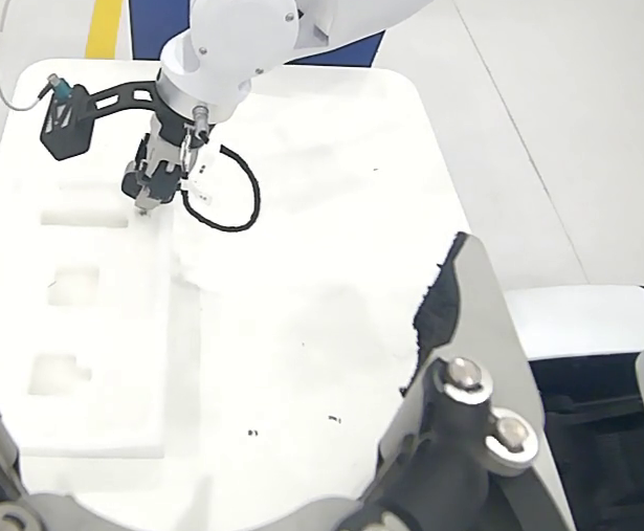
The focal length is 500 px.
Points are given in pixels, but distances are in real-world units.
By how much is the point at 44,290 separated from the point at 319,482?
321mm

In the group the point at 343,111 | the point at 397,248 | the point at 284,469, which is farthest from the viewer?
the point at 343,111

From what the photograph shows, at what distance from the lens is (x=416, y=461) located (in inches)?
3.31

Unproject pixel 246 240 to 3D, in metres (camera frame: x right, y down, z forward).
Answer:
(-0.087, -0.029, 0.592)

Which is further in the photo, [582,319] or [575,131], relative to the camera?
[575,131]

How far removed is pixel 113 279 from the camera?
19.32 inches

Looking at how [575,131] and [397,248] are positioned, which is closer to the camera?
[397,248]

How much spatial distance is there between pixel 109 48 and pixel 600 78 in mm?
1802

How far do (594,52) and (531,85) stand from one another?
0.408 meters

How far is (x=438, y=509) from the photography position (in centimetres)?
7.8

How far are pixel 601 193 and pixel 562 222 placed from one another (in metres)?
0.211

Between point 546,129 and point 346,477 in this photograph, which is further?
point 546,129

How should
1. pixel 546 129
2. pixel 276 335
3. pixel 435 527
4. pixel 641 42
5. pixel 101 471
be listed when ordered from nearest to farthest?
pixel 435 527 → pixel 101 471 → pixel 276 335 → pixel 546 129 → pixel 641 42

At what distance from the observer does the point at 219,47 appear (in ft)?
1.083

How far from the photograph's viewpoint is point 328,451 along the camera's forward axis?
0.502m

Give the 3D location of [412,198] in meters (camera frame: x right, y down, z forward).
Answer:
(0.113, -0.087, 0.684)

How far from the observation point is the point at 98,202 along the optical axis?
0.526 m

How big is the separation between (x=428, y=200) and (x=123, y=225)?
38.9cm

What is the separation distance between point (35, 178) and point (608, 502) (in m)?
0.959

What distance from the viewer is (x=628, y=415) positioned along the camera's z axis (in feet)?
3.087

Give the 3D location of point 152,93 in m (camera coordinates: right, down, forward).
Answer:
(-0.137, -0.142, 0.387)

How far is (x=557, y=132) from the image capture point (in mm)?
1839

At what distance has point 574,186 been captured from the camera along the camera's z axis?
1.729 m
